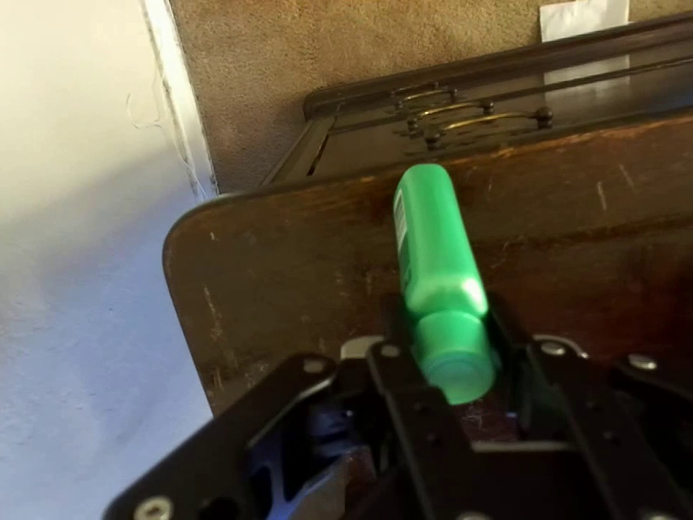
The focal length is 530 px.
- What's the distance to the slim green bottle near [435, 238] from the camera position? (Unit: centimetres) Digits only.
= 17.2
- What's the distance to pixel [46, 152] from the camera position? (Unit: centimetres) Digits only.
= 54.8
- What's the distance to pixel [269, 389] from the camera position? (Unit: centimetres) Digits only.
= 11.1
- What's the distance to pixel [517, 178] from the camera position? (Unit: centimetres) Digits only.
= 21.7
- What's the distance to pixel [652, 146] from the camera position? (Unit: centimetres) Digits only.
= 21.1
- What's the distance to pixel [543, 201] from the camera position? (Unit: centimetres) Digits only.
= 22.0
